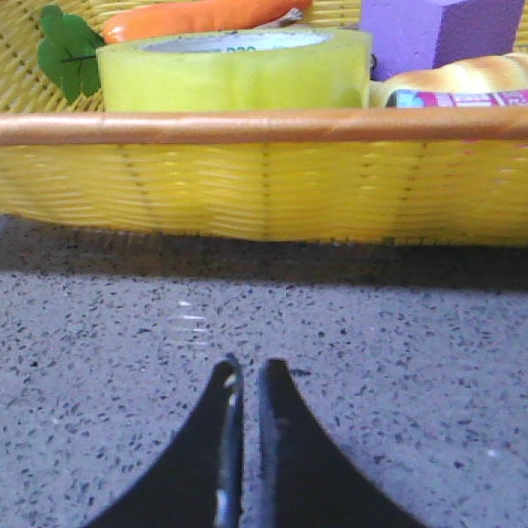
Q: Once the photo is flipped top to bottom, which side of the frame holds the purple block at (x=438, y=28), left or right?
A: right
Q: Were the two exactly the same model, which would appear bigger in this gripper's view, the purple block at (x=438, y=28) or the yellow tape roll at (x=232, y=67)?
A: the yellow tape roll
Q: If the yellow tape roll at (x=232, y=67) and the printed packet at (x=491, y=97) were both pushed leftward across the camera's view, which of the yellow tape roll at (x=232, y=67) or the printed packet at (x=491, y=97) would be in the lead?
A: the yellow tape roll
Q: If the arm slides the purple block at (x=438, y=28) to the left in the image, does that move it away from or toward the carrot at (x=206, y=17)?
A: toward
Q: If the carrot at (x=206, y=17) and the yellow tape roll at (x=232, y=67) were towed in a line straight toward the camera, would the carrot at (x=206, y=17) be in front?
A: no
